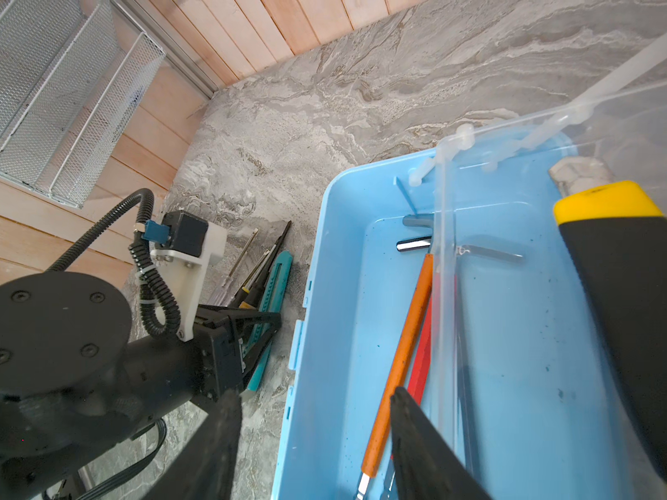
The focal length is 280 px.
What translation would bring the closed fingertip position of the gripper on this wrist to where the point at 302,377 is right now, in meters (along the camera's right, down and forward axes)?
(-0.012, 0.032, 0.095)

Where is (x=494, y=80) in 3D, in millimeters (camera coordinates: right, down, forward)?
(151, -151, 276)

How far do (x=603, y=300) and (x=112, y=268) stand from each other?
0.759 metres

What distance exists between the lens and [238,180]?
1.489 ft

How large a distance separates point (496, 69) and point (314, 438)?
13.43 inches

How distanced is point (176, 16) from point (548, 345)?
77.6 centimetres

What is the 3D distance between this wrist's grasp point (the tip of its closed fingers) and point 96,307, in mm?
111

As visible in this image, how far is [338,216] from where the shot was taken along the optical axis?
0.789ft

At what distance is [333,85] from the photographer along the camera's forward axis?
0.408m

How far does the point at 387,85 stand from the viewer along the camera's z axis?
1.148 ft

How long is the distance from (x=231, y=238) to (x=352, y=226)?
22.3 cm

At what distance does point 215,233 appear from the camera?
227 millimetres

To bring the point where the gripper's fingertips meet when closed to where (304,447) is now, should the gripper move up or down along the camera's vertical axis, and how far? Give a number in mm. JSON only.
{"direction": "down", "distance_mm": 73}

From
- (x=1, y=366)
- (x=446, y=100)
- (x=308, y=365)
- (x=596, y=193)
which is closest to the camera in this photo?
(x=1, y=366)

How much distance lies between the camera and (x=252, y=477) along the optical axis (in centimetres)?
25.5

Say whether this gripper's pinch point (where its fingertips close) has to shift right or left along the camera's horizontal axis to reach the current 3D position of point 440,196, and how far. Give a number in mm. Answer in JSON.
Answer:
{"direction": "right", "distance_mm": 65}

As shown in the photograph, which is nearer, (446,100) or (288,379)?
(288,379)

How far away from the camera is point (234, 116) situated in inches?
21.57

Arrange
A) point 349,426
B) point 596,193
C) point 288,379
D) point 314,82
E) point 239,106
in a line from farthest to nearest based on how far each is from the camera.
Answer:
1. point 239,106
2. point 314,82
3. point 288,379
4. point 349,426
5. point 596,193

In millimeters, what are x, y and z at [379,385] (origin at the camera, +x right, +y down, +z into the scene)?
(35, 101, 227)

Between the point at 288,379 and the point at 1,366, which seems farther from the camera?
the point at 288,379

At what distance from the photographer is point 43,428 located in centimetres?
11.1

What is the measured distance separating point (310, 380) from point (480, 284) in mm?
141

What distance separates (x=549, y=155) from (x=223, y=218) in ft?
1.326

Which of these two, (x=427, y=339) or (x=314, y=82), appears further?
(x=314, y=82)

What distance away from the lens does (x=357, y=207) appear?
0.844 ft

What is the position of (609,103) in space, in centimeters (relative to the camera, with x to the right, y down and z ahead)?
(11.9, -6.0, 13.2)
